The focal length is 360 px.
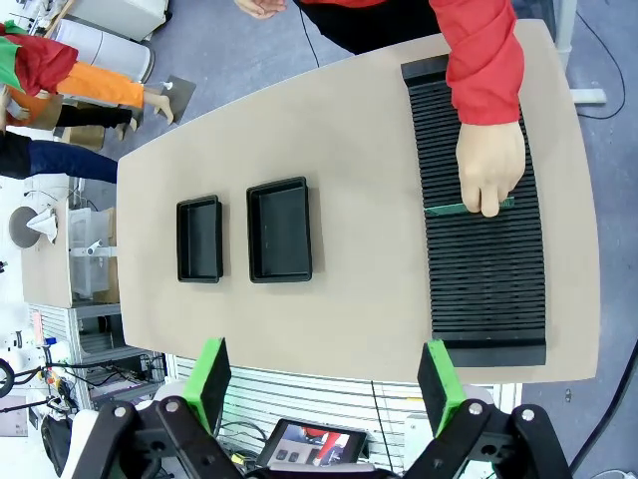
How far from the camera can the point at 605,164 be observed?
40.86 inches

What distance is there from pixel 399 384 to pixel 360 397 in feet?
0.33

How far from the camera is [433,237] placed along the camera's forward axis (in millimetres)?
528

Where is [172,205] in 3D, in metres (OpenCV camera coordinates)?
(-0.374, -0.114, 0.861)

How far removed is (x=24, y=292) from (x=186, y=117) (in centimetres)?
181.9

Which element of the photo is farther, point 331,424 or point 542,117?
point 331,424

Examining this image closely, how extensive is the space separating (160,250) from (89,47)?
84.62 inches

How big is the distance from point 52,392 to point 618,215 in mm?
3077

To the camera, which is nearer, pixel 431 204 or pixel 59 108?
pixel 431 204

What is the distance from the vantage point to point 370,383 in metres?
0.73

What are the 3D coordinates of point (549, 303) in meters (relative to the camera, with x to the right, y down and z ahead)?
(0.347, 0.081, 0.452)

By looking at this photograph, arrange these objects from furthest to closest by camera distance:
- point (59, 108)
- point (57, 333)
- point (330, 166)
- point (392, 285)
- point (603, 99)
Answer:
1. point (59, 108)
2. point (57, 333)
3. point (603, 99)
4. point (330, 166)
5. point (392, 285)

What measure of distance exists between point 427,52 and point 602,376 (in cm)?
136.4

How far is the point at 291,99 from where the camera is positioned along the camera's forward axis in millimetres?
682

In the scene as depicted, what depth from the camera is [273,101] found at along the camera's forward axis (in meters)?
0.70

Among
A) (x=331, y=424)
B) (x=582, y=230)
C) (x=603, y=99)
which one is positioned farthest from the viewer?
(x=603, y=99)

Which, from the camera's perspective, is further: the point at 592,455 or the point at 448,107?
the point at 592,455

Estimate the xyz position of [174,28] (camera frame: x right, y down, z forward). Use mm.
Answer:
(-1128, -1738, 2267)

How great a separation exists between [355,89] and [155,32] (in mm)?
2803

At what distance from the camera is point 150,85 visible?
2.37 metres

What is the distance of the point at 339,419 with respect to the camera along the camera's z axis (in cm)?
77.8

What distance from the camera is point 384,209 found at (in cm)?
58.9

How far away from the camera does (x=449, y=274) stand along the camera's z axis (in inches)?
20.29
